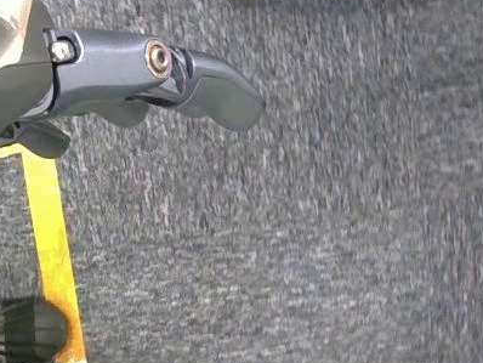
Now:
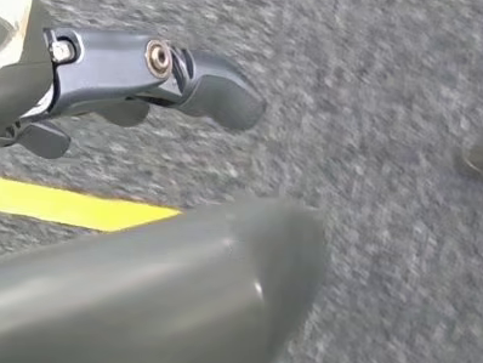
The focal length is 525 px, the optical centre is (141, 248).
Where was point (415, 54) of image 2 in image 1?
out of view
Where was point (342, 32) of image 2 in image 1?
out of view
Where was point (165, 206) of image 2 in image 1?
out of view
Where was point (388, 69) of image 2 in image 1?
out of view
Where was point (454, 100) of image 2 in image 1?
out of view
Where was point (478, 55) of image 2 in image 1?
out of view
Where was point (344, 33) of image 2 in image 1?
out of view
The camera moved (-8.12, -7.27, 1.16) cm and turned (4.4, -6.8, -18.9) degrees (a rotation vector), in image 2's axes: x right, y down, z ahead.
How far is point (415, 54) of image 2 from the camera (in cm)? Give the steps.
In image 1: out of view, so can't triangulate
Depth by eye: about 45.2 cm
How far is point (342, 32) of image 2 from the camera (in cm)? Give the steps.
In image 1: out of view, so can't triangulate
Depth by eye: about 45.2 cm
